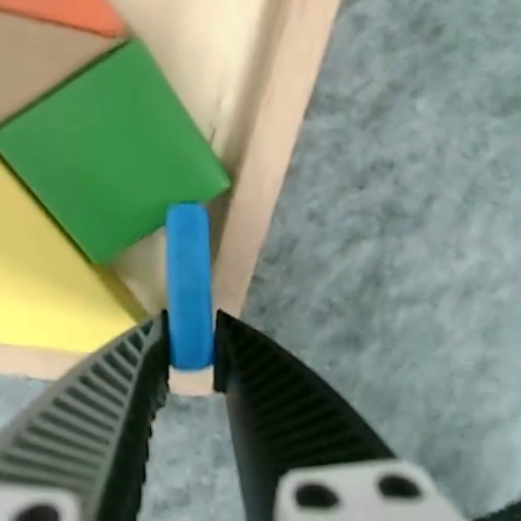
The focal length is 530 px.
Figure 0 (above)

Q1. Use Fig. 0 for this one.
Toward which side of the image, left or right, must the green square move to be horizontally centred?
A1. right

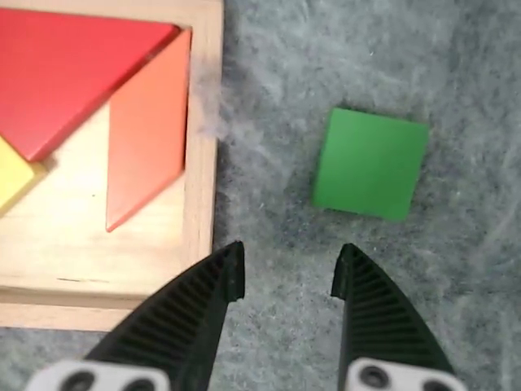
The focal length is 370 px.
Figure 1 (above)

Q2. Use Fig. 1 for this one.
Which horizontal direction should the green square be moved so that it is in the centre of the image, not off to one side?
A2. left

